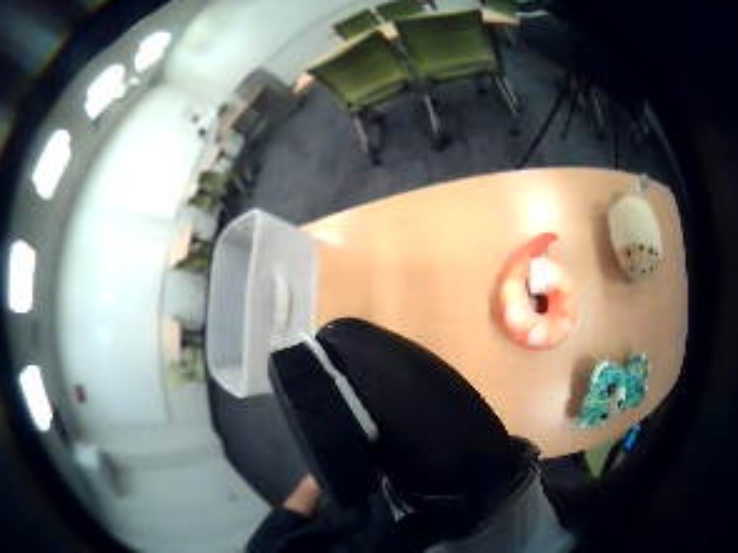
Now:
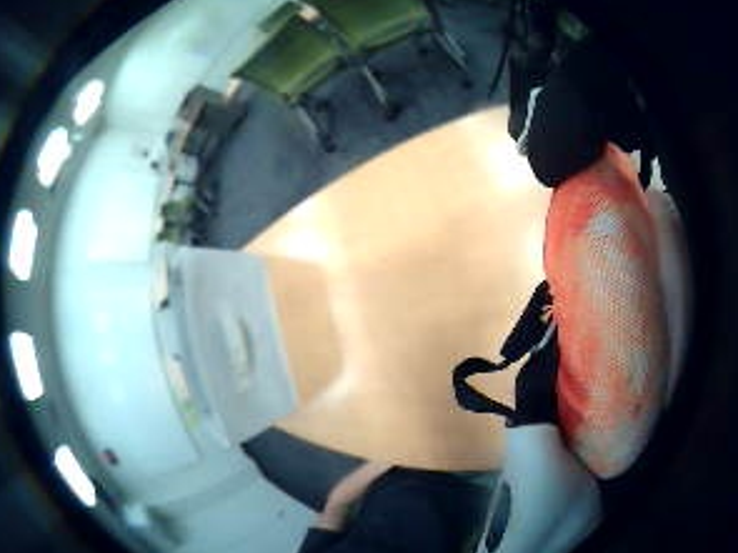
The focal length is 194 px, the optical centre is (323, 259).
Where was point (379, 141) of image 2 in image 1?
[422, 166]
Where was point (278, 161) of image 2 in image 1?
[324, 161]
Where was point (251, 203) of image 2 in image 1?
[288, 193]
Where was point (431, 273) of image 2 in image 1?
[457, 279]
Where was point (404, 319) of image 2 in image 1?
[429, 310]
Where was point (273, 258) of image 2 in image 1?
[324, 243]
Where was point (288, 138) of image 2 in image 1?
[339, 142]
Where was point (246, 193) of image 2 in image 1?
[285, 183]
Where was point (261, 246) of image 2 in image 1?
[314, 230]
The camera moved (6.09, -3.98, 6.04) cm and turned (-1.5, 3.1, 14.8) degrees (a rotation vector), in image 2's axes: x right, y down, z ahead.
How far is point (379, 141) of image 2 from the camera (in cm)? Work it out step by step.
Match in image 1: (422, 166)
Lens distortion: too large to triangulate
Depth by eye ≈ 87.1 cm
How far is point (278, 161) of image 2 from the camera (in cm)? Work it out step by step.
Match in image 1: (324, 161)
Lens distortion: too large to triangulate
Depth by eye ≈ 132.3 cm
